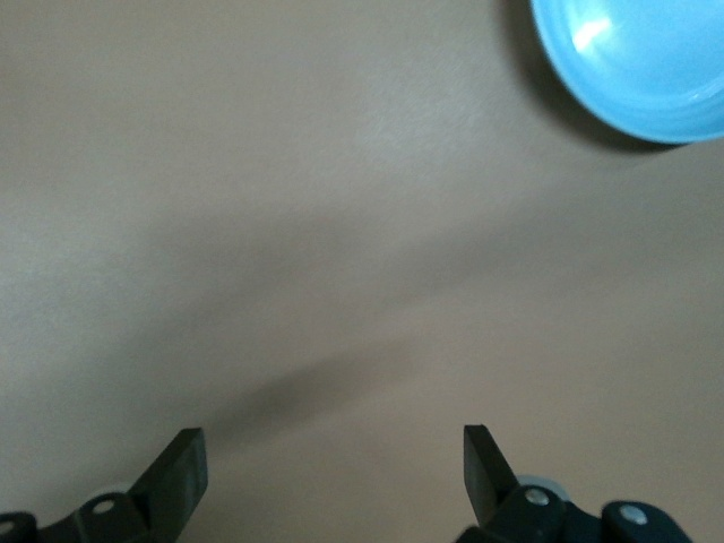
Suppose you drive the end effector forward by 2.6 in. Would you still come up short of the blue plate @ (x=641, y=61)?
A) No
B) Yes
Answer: B)
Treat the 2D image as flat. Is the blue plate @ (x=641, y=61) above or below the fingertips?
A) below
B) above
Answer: B)
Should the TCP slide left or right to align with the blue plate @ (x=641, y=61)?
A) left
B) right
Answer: B)
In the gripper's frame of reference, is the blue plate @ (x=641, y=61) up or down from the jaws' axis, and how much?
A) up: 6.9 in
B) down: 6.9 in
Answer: A)
